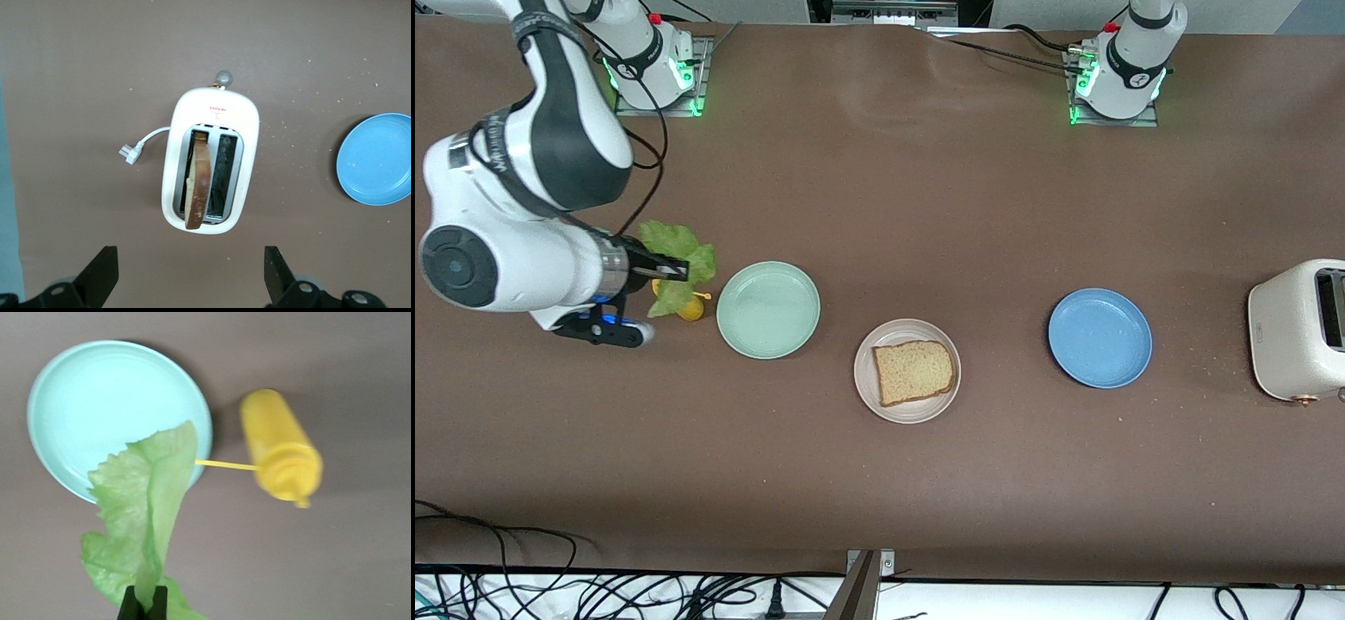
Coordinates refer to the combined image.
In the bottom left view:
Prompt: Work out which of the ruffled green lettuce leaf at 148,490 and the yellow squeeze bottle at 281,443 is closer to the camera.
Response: I'd say the ruffled green lettuce leaf.

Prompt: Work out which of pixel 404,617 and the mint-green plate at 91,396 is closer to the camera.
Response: I'd say the mint-green plate at 91,396.

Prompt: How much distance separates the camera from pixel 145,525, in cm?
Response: 15.3 cm or so.

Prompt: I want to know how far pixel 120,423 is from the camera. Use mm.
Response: Looks like 402 mm.

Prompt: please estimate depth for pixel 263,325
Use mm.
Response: Estimated at 358 mm.

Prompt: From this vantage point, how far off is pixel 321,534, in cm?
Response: 48.5 cm.

